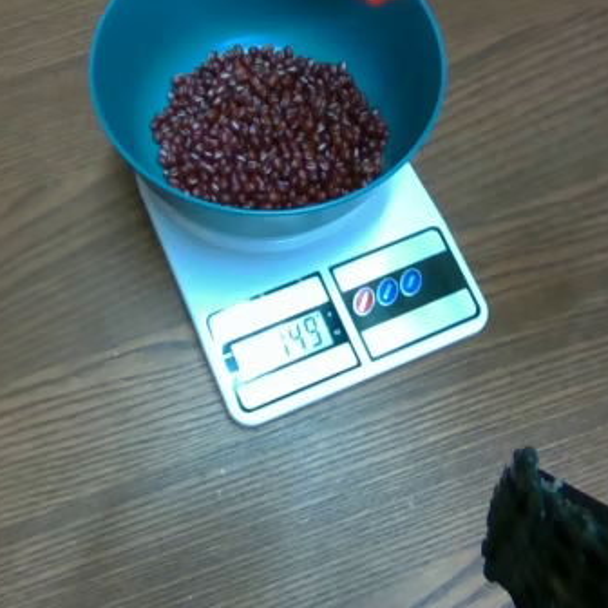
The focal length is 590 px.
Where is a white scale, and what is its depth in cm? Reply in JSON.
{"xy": [323, 306], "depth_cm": 32.0}
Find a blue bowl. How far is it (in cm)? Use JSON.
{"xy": [198, 4], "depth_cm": 32.7}
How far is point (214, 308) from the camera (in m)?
0.32
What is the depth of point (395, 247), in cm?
32.8
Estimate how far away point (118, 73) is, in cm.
30.0
